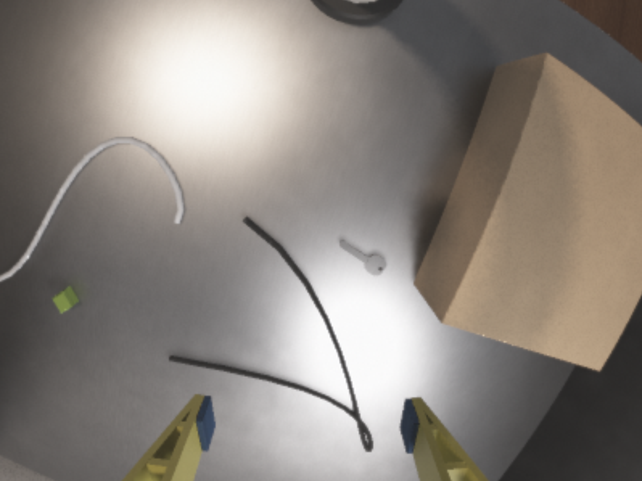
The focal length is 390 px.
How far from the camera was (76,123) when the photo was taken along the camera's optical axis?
0.312m

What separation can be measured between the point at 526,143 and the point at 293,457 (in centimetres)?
42.6

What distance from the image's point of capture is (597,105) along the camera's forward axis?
0.815ft

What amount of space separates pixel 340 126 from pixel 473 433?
16.05 inches

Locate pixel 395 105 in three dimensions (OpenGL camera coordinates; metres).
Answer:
(0.066, 0.121, -0.328)

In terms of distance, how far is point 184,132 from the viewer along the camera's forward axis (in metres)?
0.324

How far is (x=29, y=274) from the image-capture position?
13.66 inches

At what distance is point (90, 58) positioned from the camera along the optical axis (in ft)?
0.974

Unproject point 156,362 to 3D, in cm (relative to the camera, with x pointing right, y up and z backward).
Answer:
(-18.0, -13.1, -38.3)

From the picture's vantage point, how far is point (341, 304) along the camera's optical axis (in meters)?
0.375

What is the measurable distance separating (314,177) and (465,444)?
393mm

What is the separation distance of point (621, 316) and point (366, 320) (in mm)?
269

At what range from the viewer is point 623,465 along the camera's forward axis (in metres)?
0.400

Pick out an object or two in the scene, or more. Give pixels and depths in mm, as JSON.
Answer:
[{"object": "box", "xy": [551, 217], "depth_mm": 272}, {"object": "key", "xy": [367, 261], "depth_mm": 361}, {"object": "block", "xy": [65, 300], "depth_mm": 338}]

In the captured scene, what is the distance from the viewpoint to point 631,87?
0.326 meters
